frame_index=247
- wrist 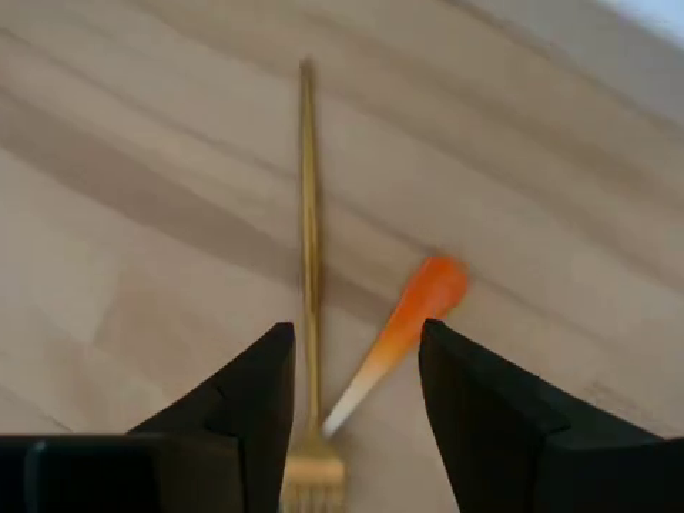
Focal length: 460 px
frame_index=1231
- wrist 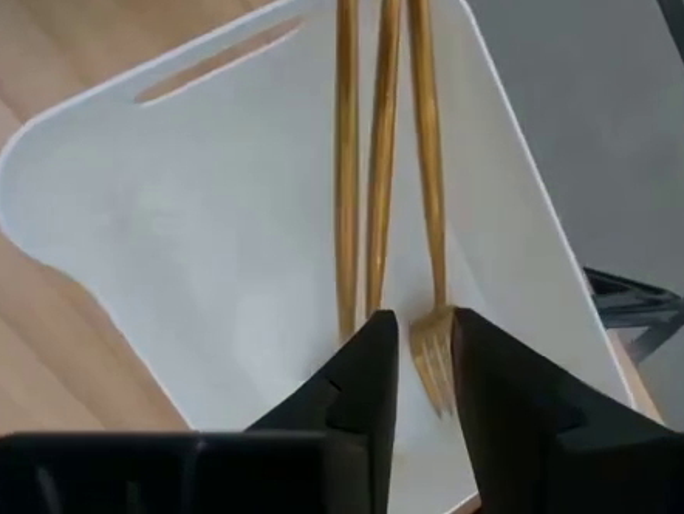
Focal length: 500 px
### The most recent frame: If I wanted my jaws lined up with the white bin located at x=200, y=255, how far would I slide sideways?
Should be 8.6 centimeters to the left.

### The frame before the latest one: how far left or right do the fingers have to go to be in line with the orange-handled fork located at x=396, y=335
Looks like 2.2 centimeters to the right.

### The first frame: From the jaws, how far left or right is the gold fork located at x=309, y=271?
1.5 centimeters to the left, approximately.

